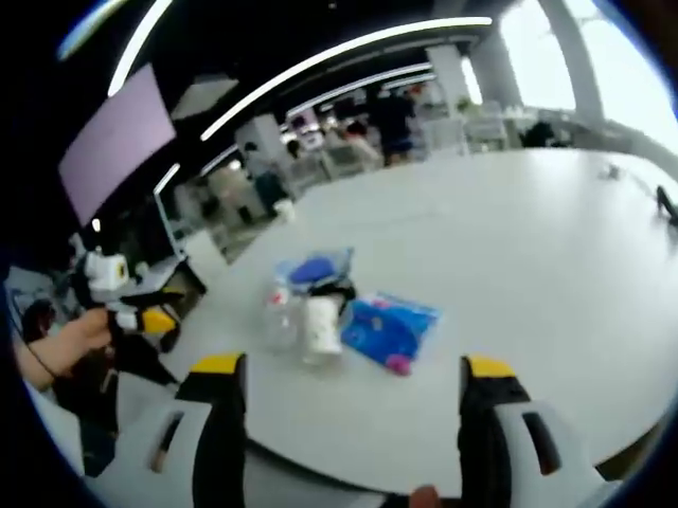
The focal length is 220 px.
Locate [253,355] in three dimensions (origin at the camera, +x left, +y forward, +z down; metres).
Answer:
(0.180, 0.369, 0.183)

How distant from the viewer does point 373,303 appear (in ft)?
1.187

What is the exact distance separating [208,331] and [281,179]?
325.1cm

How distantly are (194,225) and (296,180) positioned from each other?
2848mm

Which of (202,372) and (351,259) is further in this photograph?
(351,259)

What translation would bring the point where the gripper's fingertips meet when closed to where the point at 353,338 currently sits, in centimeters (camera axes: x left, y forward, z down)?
(0.5, 20.0, 6.7)

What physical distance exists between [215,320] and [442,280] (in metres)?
0.553

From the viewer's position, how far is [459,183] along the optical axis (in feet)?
2.190

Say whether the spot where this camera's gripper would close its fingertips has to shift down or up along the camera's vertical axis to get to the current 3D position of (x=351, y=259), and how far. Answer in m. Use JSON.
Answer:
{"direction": "up", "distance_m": 0.051}

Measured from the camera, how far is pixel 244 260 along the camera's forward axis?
76.3 cm

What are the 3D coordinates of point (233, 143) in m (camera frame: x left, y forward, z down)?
(2.530, 3.989, -2.505)

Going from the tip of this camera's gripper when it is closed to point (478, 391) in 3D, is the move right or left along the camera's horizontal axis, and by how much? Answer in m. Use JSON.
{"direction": "right", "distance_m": 0.040}

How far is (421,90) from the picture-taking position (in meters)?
3.847

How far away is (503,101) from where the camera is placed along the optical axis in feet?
9.172

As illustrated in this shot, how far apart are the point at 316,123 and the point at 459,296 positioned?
141.24 inches

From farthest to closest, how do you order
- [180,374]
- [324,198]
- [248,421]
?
[324,198] > [180,374] > [248,421]

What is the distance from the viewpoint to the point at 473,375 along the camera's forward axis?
0.258 ft

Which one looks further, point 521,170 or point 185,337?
point 521,170

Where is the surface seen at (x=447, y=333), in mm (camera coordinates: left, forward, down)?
(-137, 282, 106)

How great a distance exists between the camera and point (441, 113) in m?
4.091

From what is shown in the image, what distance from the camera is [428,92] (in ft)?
12.617

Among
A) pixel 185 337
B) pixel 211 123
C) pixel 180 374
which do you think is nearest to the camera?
pixel 180 374

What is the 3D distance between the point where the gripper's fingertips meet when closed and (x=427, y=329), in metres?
0.169

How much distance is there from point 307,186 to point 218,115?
2.703 m

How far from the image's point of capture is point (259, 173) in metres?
3.251

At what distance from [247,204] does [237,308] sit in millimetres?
4285

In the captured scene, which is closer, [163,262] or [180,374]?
[180,374]
